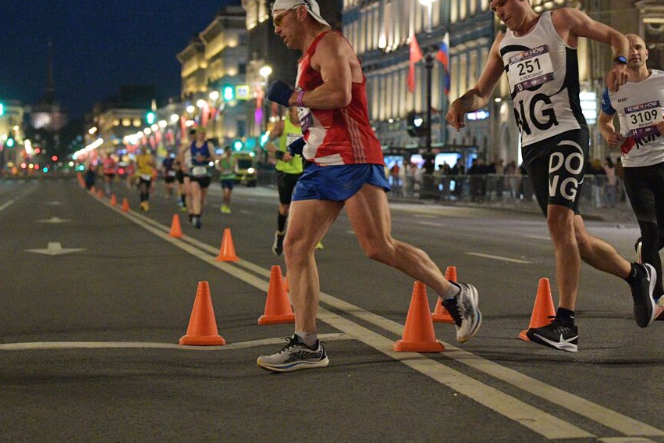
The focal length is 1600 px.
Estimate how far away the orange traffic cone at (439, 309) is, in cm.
1082.0
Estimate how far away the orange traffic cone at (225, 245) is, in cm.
1834.4
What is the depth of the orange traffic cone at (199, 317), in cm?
953.9
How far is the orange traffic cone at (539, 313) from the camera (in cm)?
997.7
